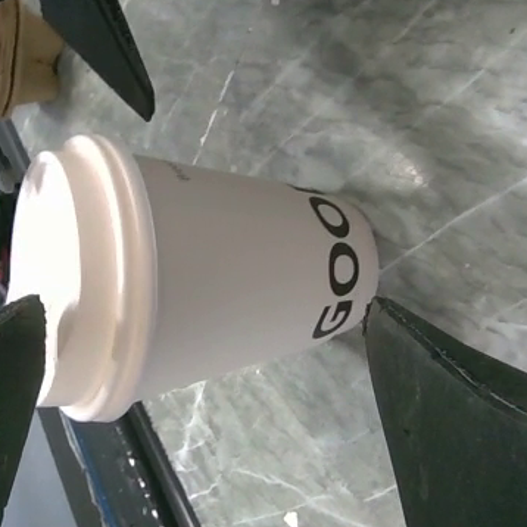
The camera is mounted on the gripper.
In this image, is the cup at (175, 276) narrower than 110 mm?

yes

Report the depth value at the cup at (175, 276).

approx. 15.8 cm

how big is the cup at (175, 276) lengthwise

approx. 11.7 cm

